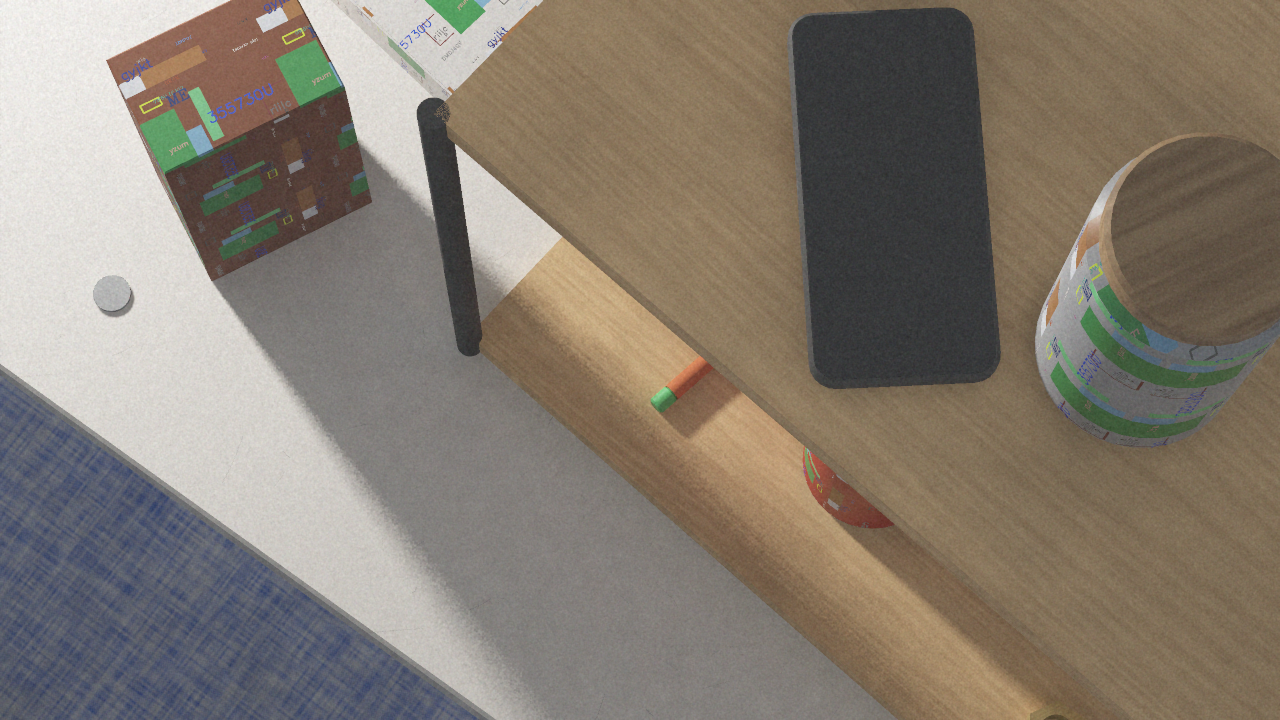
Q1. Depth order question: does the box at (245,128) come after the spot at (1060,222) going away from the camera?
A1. Yes.

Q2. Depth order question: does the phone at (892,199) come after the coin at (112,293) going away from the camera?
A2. No.

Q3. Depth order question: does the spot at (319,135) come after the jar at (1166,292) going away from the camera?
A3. Yes.

